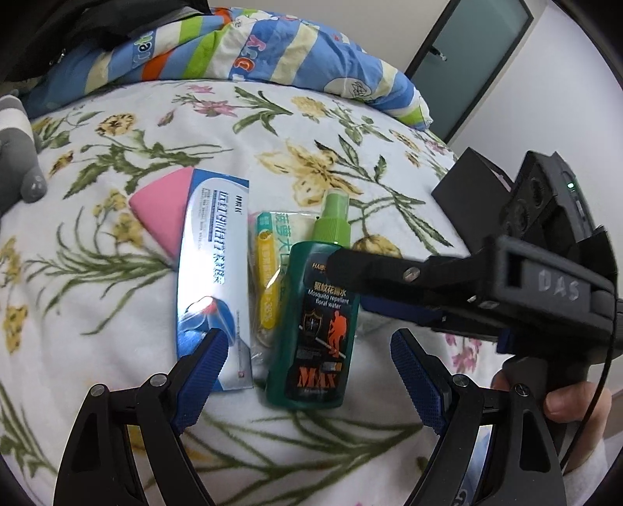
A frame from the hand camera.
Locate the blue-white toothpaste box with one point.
(216, 272)
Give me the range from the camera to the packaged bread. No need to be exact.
no packaged bread in this image
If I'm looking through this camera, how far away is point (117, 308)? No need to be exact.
0.12 metres
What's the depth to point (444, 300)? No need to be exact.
0.08 metres
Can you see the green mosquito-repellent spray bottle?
yes
